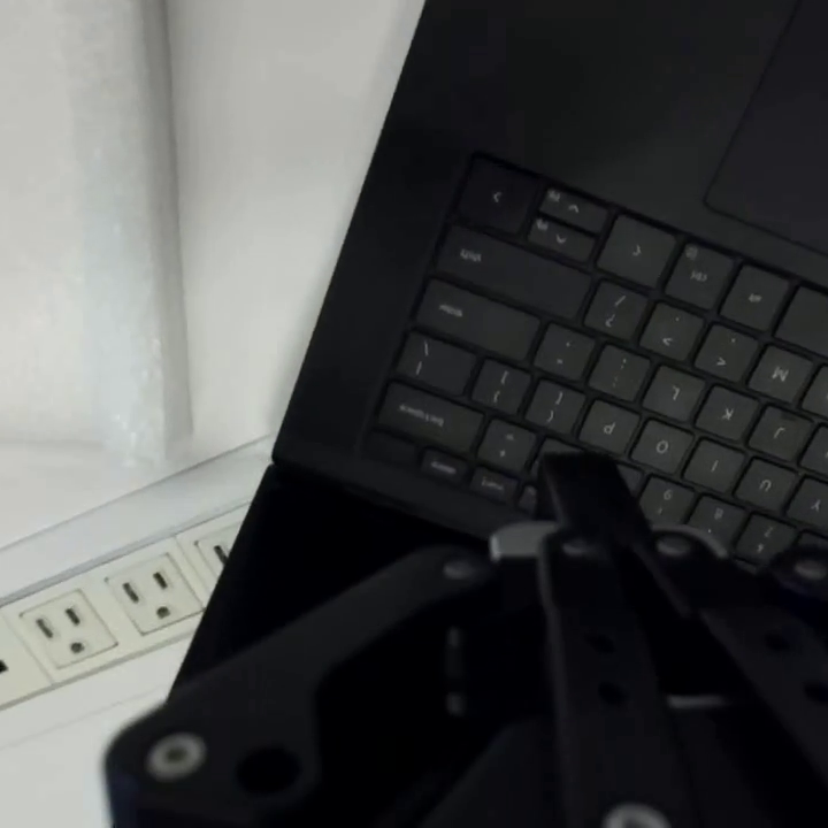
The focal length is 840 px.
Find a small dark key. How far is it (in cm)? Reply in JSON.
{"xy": [390, 447], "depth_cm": 28.3}
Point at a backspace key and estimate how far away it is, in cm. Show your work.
Location: (431, 415)
Edges: (384, 403), (476, 435)
Apparent size = sqrt((476 - 384)^2 + (435 - 403)^2) = 97 px
Physical size ≈ 3.2 cm
Distance from the camera = focal length * physical size / apparent size = 840 * 3.2 / 97 = 27.7 cm
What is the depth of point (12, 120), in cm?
24.9
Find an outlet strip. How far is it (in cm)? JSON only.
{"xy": [59, 631], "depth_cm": 32.0}
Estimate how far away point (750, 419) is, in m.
0.275
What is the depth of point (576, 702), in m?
0.087
